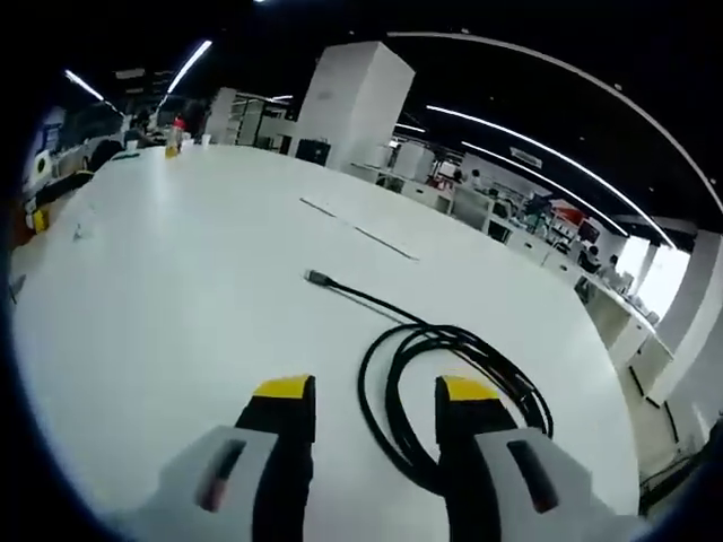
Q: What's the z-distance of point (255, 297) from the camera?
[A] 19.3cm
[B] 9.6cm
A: [A] 19.3cm
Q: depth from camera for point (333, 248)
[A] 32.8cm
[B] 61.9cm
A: [A] 32.8cm
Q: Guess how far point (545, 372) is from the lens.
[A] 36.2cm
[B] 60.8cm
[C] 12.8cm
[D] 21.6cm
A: [D] 21.6cm
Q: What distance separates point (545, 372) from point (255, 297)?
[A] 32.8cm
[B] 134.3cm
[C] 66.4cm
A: [A] 32.8cm
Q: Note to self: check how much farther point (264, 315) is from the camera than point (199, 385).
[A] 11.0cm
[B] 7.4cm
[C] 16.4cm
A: [B] 7.4cm
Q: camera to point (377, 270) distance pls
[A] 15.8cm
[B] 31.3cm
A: [B] 31.3cm
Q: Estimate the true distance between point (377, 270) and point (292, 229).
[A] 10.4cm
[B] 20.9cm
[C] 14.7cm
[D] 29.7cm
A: [C] 14.7cm
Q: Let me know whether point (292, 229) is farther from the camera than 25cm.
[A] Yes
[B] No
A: [A] Yes
